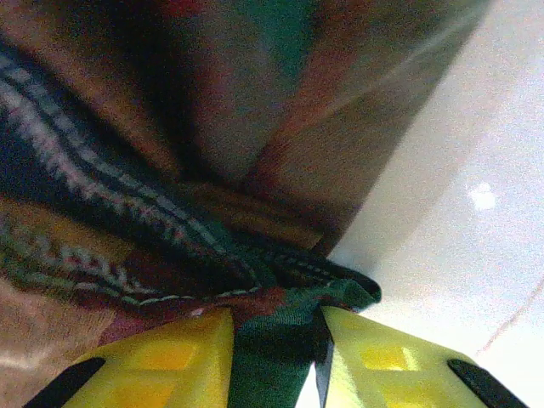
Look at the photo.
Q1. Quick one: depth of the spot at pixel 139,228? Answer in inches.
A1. 4 inches

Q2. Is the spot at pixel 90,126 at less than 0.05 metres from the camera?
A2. Nope

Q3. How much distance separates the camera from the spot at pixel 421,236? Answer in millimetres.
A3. 79 millimetres

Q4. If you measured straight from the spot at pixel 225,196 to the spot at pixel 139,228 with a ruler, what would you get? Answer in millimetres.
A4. 25 millimetres

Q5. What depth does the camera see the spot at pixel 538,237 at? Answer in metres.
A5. 0.07 metres

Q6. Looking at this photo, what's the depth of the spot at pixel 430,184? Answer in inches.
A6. 3 inches

